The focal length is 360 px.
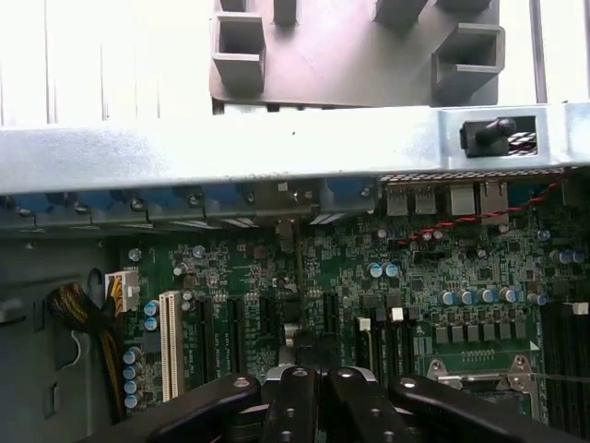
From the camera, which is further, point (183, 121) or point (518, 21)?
point (518, 21)

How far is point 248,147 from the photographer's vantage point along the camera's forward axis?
3.50 inches

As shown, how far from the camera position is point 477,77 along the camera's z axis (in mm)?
229

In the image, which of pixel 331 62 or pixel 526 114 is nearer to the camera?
pixel 526 114

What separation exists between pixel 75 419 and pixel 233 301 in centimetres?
10.4

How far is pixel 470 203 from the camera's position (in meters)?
0.21

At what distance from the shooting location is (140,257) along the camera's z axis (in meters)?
0.24

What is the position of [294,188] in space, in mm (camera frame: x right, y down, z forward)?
(0, -13, 130)

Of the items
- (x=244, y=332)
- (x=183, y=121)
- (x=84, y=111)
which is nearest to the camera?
(x=183, y=121)

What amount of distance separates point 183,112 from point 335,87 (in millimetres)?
110

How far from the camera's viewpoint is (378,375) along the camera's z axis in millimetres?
231

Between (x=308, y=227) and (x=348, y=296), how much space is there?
0.05 metres

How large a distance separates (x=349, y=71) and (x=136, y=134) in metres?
0.21

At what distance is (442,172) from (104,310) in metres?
0.17

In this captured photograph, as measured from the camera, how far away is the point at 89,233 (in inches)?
7.25

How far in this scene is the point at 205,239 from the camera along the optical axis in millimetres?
237

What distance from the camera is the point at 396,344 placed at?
23.2 centimetres

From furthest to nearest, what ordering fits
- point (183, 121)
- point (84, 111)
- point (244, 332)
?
point (84, 111)
point (244, 332)
point (183, 121)

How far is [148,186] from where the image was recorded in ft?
0.29

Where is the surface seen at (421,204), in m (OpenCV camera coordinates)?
(0.079, -0.013, 0.225)

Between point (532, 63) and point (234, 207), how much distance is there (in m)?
0.27

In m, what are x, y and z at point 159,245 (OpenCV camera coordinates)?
(-0.088, 0.012, 0.236)

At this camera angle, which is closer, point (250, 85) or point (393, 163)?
point (393, 163)
